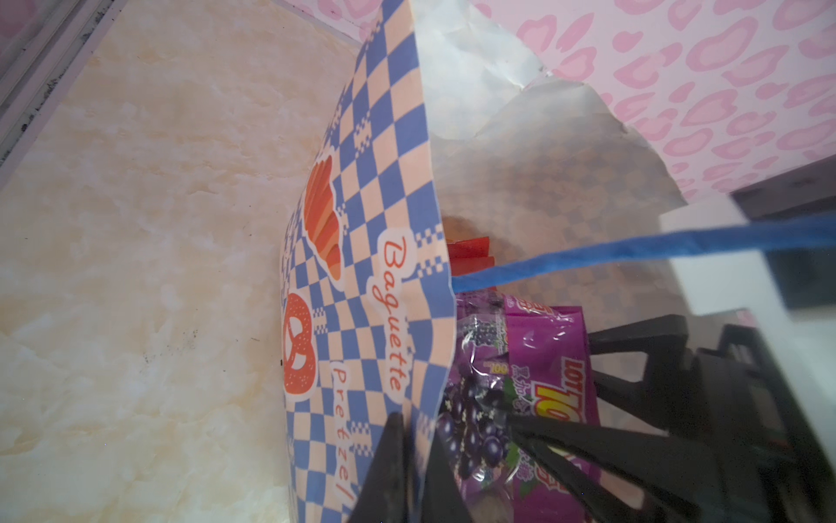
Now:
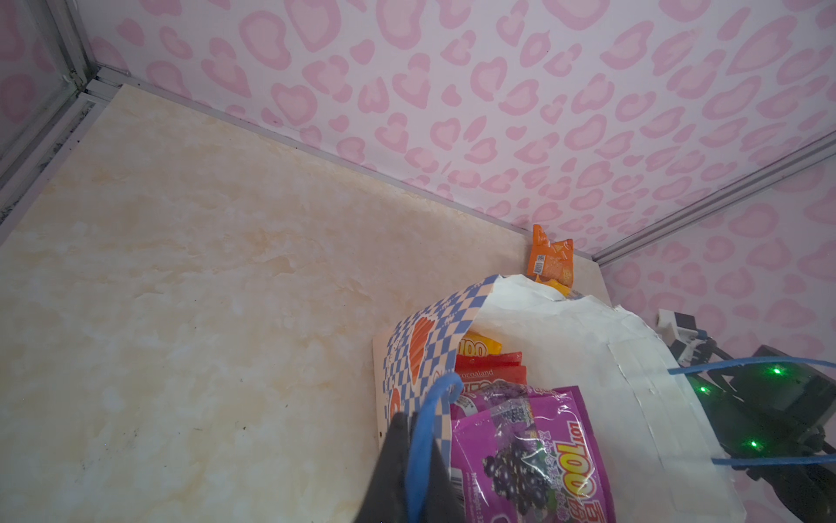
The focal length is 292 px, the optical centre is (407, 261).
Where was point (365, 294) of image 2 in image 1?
hidden
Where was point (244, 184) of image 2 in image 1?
[299, 82]
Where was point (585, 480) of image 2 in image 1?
moved
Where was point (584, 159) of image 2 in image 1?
[706, 85]
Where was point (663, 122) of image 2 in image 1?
out of view
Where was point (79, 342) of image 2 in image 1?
[134, 234]
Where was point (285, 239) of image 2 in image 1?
hidden
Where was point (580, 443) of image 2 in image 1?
moved
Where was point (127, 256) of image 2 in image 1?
[178, 147]
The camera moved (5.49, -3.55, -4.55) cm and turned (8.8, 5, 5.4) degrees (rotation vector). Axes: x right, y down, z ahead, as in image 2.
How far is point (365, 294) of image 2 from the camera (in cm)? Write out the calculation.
Same point in image 1: hidden, so can't triangulate
Estimated depth ≈ 47.0 cm
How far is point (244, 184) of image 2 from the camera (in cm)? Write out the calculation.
Same point in image 1: (299, 82)
Lens distortion: small, but non-square pixels can throw off triangulation
Estimated depth ≈ 45.3 cm
